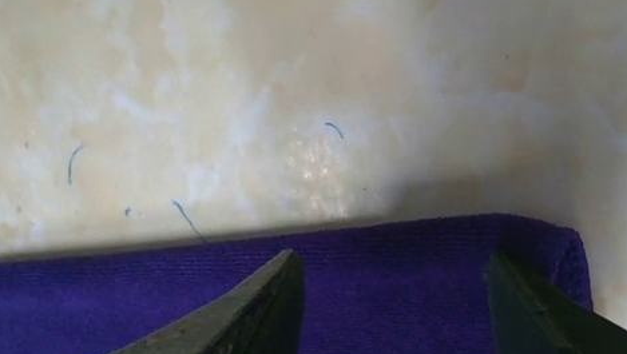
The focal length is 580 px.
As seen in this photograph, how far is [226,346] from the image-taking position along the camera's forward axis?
0.293 ft

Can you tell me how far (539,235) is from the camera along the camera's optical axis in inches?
5.64

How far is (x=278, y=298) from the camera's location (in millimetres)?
121

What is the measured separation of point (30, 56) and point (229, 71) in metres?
0.084

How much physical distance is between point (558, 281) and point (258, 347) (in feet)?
0.263

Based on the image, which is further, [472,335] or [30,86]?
[30,86]

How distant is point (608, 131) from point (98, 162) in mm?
170

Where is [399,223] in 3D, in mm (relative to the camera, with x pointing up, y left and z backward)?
(-13, -25, -164)

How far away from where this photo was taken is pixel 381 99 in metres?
0.158

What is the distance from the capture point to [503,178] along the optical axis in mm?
147

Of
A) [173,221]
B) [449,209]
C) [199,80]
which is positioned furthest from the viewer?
[173,221]

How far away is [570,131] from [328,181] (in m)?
0.071

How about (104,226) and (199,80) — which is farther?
(104,226)

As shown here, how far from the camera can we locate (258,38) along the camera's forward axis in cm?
17.3

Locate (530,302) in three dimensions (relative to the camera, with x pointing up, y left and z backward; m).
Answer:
(-0.023, -0.039, -0.100)

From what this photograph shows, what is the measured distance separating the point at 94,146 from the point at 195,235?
1.93 inches

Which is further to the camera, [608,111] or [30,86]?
[30,86]

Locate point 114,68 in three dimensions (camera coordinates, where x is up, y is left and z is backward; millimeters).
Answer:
(35, 64, -203)

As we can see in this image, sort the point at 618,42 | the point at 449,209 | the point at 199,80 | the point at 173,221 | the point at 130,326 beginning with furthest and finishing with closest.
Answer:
the point at 130,326, the point at 173,221, the point at 199,80, the point at 449,209, the point at 618,42

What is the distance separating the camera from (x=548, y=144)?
0.138 metres

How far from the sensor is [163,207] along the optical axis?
0.685 ft

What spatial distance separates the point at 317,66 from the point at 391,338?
3.31 inches

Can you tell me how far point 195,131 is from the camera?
19.3 centimetres
